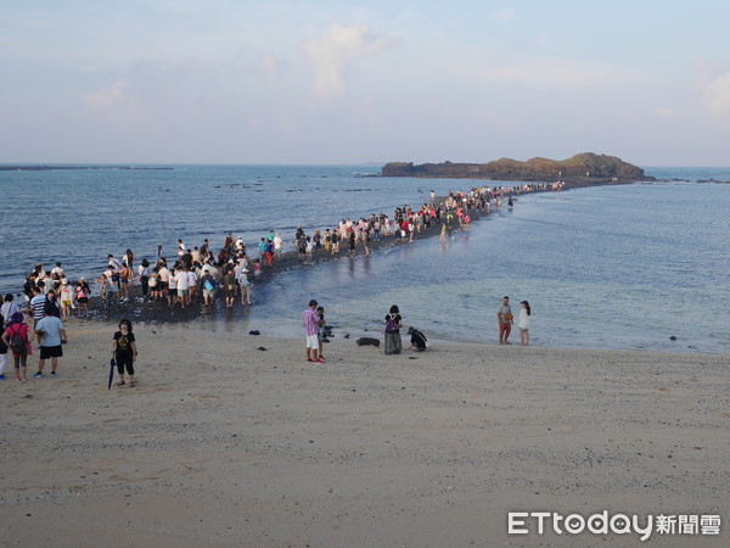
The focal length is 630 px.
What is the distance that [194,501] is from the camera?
22.8 ft

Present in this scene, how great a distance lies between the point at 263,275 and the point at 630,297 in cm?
1419

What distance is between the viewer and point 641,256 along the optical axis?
3438cm

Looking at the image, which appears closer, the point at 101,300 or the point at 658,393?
the point at 658,393

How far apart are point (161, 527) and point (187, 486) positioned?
0.84 meters

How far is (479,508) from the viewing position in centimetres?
688

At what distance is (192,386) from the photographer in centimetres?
1110

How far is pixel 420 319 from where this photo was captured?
1908 cm

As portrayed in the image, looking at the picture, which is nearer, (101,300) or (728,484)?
(728,484)

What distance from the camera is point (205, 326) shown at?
17.7m

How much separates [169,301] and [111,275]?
1.93 m

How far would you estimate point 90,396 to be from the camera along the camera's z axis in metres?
10.5

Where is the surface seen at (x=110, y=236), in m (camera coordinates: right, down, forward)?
(-16.93, -2.46, 42.06)

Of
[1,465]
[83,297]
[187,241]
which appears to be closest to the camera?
[1,465]

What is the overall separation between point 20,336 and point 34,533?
5843 millimetres

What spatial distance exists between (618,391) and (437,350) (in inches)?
184

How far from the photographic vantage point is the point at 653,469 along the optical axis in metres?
7.79

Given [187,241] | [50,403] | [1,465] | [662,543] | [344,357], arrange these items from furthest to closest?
[187,241]
[344,357]
[50,403]
[1,465]
[662,543]

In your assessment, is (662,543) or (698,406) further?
(698,406)

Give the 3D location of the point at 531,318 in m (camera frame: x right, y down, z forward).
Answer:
(5.11, 1.37, 19.48)

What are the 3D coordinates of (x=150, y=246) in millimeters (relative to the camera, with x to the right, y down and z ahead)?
(-12809, -1633, 37781)

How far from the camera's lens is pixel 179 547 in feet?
20.1

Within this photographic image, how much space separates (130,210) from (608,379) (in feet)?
200
